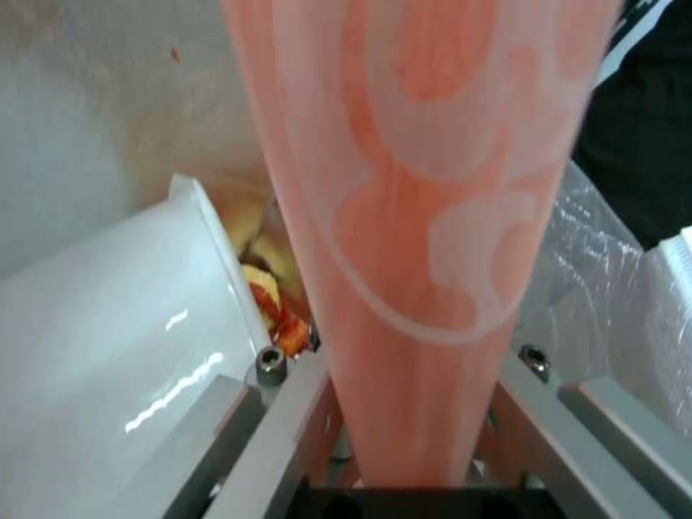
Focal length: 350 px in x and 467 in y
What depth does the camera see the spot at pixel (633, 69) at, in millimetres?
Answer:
607 millimeters
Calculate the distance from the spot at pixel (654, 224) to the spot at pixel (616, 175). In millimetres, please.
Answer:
82 millimeters
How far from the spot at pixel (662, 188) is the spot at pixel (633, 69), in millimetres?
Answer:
171 millimeters
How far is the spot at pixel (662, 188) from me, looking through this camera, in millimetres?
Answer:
556 millimeters
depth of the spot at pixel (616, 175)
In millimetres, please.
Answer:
592 millimeters
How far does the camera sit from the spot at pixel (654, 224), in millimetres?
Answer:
568 millimeters
